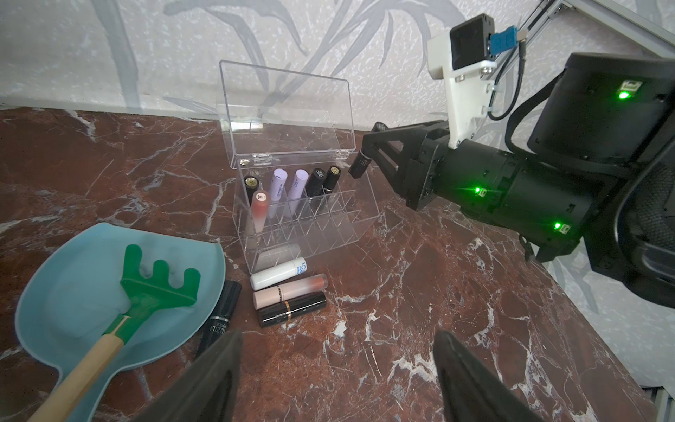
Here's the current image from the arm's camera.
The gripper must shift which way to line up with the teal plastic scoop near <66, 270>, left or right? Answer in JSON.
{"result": "left"}
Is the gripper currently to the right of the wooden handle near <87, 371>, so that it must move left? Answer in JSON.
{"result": true}
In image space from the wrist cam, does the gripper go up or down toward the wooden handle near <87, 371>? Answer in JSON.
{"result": "down"}
